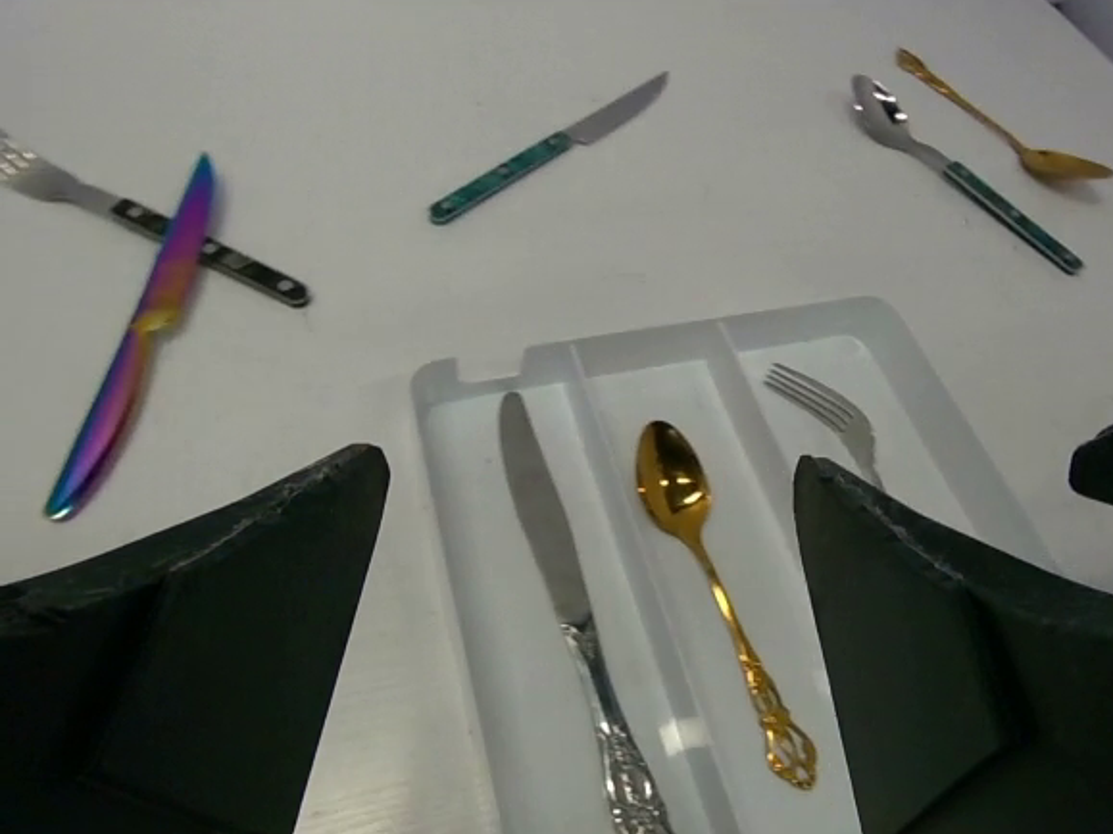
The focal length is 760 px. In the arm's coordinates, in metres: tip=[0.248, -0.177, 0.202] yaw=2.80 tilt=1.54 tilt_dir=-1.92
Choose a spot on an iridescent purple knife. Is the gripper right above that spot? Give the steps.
Iridescent purple knife: pixel (173, 273)
Going straight down, the gripper lands at: (504, 710)
Offset right in the picture ≈ -0.185 m
Offset up in the picture ≈ 0.191 m
Picture right, in the arm's axes = (cos(yaw), sin(yaw)) = (cos(2.80), sin(2.80)) = (-0.942, 0.335)
Picture up, in the arm's axes = (-sin(yaw), cos(yaw)) = (-0.335, -0.942)
Move = offset right × picture right + offset up × picture up = -0.185 × (-0.942, 0.335) + 0.191 × (-0.335, -0.942) = (0.110, -0.242) m
Goal = tip + move = (0.248, -0.177) + (0.110, -0.242) = (0.358, -0.419) m
Distance to move = √(0.110² + (-0.242)²) = 0.266 m
Lined up (within 0.02 m)? 0.266 ≥ 0.02, so no
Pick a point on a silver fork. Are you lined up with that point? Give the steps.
Silver fork: pixel (800, 389)
Going straight down, the gripper lands at: (504, 710)
Offset right in the picture ≈ 0.142 m
Offset up in the picture ≈ 0.171 m
Picture right, in the arm's axes = (cos(yaw), sin(yaw)) = (cos(2.80), sin(2.80)) = (-0.942, 0.335)
Picture up, in the arm's axes = (-sin(yaw), cos(yaw)) = (-0.335, -0.942)
Move = offset right × picture right + offset up × picture up = 0.142 × (-0.942, 0.335) + 0.171 × (-0.335, -0.942) = (-0.191, -0.114) m
Goal = tip + move = (0.248, -0.177) + (-0.191, -0.114) = (0.057, -0.291) m
Distance to move = √((-0.191)² + (-0.114)²) = 0.222 m
Lined up (within 0.02 m)? 0.222 ≥ 0.02, so no
